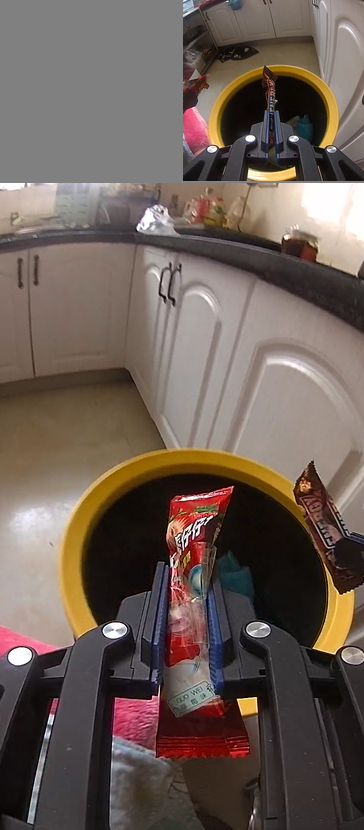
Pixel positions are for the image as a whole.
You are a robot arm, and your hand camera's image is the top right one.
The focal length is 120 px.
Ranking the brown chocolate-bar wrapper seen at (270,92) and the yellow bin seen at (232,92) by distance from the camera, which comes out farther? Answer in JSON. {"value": "yellow bin"}
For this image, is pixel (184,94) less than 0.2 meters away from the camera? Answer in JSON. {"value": true}
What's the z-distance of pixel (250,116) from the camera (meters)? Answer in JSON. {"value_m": 0.368}
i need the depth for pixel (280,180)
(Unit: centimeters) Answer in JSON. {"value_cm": 14.5}
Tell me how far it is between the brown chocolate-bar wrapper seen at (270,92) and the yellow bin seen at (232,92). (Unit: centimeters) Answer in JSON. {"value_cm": 19.5}
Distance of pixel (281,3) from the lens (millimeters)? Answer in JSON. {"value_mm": 997}
